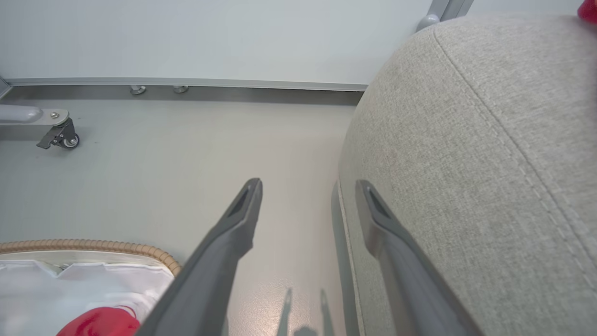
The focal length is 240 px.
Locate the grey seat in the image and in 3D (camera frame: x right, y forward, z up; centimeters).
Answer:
[472, 139], at (10.2, 13.6, 1.7)

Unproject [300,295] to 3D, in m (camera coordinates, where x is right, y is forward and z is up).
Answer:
(0.003, 0.364, -0.199)

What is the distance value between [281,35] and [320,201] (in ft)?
1.100

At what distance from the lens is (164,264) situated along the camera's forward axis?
0.245m

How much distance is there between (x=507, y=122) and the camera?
126 mm

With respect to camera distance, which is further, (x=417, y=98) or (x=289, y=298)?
(x=289, y=298)

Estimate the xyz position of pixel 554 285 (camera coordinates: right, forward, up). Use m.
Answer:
(0.106, 0.090, -0.048)

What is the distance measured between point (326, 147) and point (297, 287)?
0.296 m

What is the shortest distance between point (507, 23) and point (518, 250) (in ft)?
0.578

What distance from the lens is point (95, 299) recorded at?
295mm

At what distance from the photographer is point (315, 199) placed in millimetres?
460

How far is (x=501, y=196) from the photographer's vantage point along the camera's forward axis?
0.115 metres

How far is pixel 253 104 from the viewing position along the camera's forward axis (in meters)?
0.610

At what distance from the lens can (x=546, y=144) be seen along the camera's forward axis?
4.38 inches

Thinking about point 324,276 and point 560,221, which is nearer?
point 560,221

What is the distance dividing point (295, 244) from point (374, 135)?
0.261 m

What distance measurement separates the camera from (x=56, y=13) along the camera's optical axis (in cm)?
40.4

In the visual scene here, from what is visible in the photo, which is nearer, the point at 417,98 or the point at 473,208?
the point at 473,208
